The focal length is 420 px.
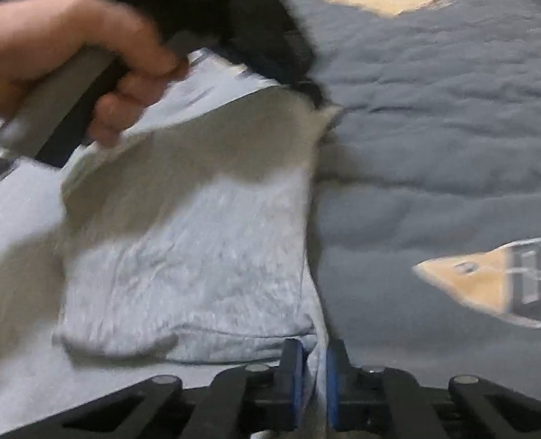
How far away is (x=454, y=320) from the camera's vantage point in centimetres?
17.1

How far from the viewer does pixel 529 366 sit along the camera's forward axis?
0.145 meters

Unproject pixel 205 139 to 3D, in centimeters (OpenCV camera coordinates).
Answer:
(-3.7, -4.6, 23.7)

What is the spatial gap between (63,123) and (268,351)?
0.146m

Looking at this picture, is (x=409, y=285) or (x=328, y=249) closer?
(x=409, y=285)

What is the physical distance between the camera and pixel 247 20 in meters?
0.198

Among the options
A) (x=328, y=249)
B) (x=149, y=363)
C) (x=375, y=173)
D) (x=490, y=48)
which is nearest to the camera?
(x=149, y=363)

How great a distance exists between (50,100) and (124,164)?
6.2 cm

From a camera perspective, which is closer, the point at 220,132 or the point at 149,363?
the point at 149,363

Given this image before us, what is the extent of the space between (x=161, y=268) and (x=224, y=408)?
116mm

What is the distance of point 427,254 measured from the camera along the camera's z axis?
0.203m

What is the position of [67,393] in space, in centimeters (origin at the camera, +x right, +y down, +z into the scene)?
(-9.2, 7.4, 16.1)

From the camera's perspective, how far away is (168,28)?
0.196 metres

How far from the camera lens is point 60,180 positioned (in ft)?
0.964

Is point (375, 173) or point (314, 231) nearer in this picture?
point (314, 231)

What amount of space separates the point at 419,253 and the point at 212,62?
12.31 inches

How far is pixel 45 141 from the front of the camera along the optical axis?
0.610ft

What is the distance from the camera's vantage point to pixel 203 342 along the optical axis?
6.19 inches

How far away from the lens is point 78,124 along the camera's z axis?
19.8cm

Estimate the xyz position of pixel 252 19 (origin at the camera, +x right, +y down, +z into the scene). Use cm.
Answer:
(-1.1, -10.1, 19.8)

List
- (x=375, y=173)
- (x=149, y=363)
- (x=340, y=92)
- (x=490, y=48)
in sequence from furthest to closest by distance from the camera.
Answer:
(x=490, y=48), (x=340, y=92), (x=375, y=173), (x=149, y=363)

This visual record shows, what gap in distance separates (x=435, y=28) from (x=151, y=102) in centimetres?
43.5

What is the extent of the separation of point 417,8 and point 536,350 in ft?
1.966
